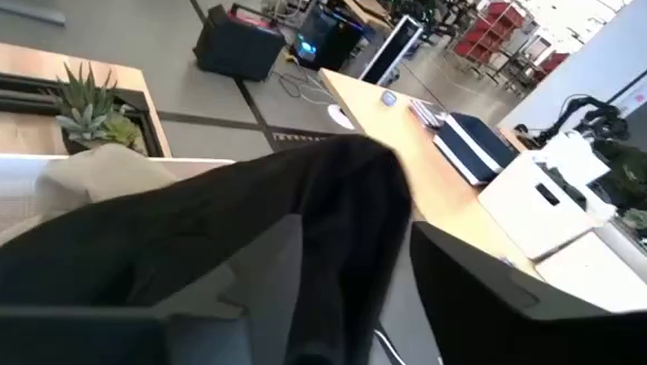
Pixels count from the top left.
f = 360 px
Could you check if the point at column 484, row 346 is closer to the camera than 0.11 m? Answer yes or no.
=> Yes
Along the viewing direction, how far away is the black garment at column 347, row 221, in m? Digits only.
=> 0.211
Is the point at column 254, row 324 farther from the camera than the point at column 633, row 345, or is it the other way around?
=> point at column 254, row 324
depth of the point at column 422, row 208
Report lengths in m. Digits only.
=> 1.003
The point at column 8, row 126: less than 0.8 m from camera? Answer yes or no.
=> Yes
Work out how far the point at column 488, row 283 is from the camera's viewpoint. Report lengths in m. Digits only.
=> 0.066
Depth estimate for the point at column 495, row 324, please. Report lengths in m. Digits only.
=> 0.062
